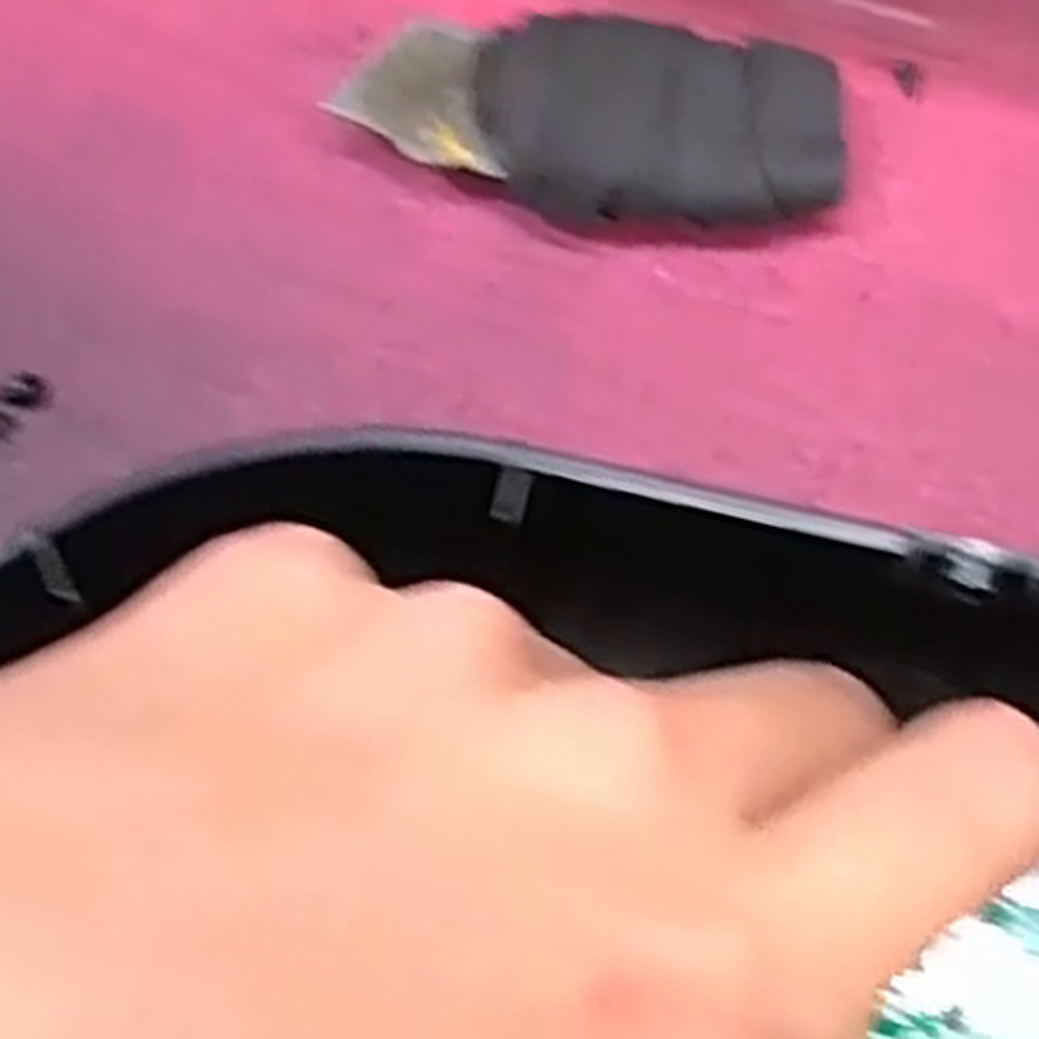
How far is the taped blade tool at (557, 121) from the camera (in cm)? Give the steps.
Edge pixels: (326, 107), (845, 117)
Real size across the line of sight ≈ 7.6 cm
Size in pixels = √((845 - 326)² + (117 - 107)²) = 519 px
Focal length ≈ 1610 px
Distance = focal length × real size / size in pixels = 1610 × 7.6 / 519 = 23.6 cm
